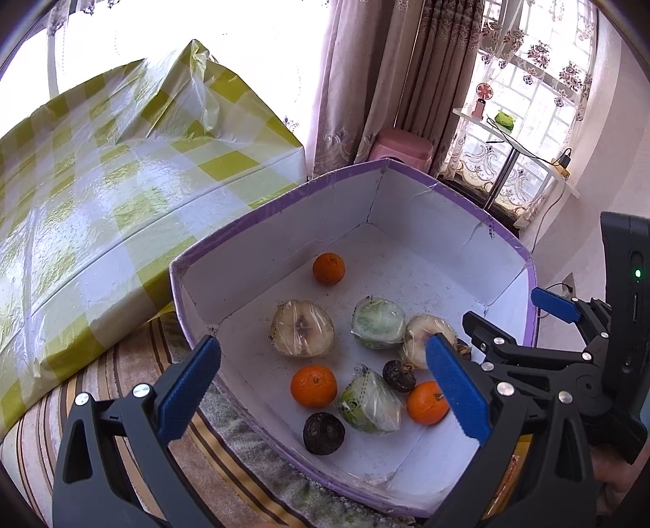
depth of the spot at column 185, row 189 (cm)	22.0
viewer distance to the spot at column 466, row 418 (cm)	6.4
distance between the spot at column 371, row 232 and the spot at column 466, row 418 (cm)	33.2
